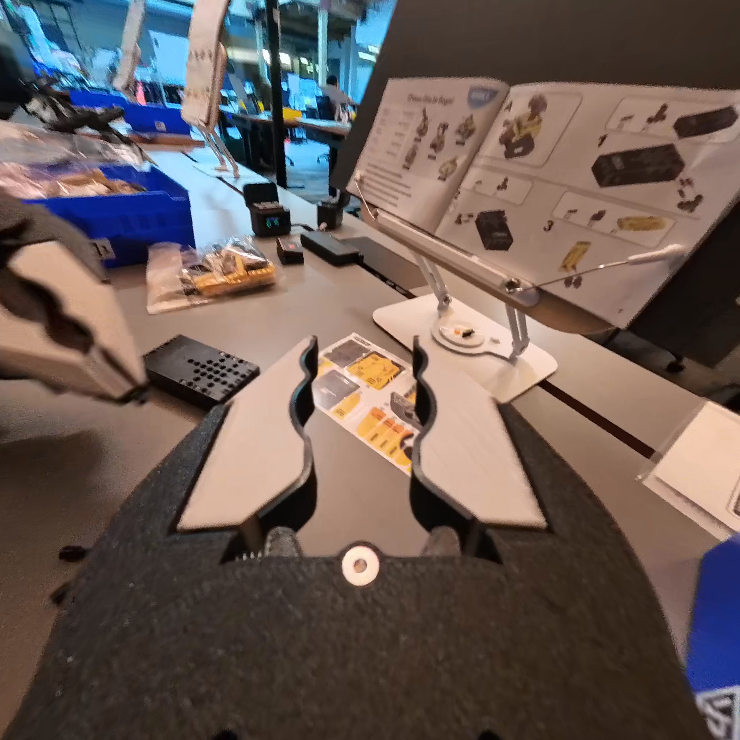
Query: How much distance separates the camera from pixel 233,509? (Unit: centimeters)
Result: 6.5 cm.
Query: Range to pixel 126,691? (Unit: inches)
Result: 1.6 in.
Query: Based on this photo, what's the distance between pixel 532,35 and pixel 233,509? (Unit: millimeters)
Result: 380 mm.
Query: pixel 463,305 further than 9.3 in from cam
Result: Yes.
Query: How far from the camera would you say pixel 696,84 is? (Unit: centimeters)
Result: 17.9 cm.
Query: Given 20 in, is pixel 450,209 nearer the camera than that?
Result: Yes.
